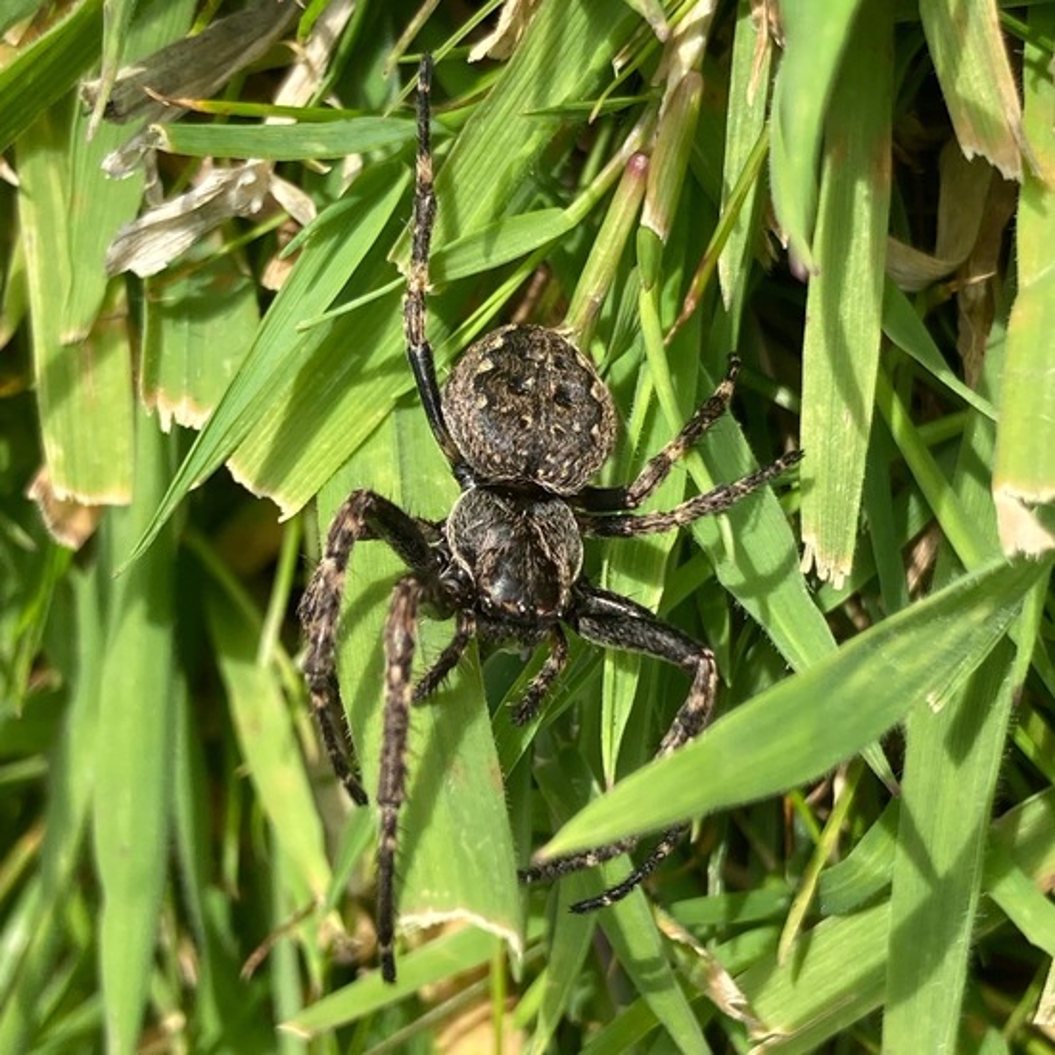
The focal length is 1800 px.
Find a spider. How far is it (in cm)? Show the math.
Position in the image: (507, 539)
Endpoints: (392, 977), (430, 64)
Size in the image = sqrt((430 - 392)^2 + (977 - 64)^2) = 914 px
Physical size ≈ 4.1 cm
Depth = focal length * physical size / size in the image = 1800 * 4.1 / 914 = 8.1 cm
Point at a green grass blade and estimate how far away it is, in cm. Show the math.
Position in the image: (75, 353)
Endpoints: (41, 116), (98, 503)
Size in the image = sqrt((98 - 41)^2 + (503 - 116)^2) = 391 px
Physical size ≈ 1.8 cm
Depth = focal length * physical size / size in the image = 1800 * 1.8 / 391 = 8.3 cm
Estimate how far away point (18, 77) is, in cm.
7.8
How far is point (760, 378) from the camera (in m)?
0.083
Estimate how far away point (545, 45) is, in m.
0.076
